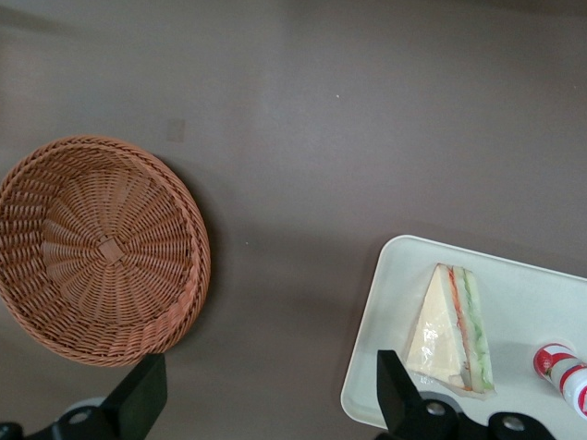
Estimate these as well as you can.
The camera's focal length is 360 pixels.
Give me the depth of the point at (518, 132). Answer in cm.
43.6 cm
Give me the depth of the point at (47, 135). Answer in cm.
49.6 cm
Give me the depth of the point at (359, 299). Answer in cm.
47.5 cm
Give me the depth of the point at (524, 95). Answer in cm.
43.1 cm
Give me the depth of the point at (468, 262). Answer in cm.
45.4 cm
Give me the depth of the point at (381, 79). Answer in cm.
44.6 cm
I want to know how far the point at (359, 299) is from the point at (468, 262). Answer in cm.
14.6 cm
